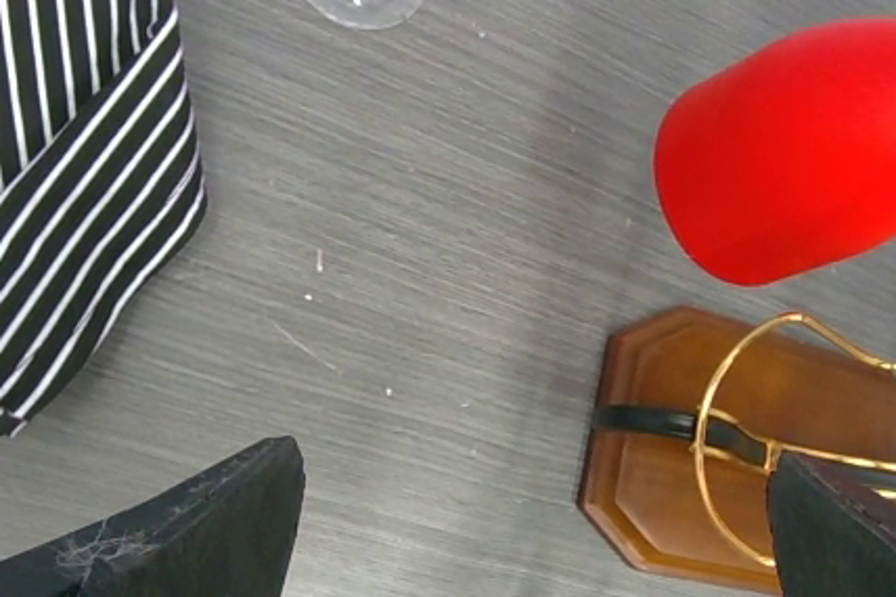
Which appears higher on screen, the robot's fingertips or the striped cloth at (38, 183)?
the striped cloth at (38, 183)

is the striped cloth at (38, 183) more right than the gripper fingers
no

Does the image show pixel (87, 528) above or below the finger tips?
below

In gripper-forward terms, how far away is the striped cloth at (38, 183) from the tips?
approx. 16.5 cm

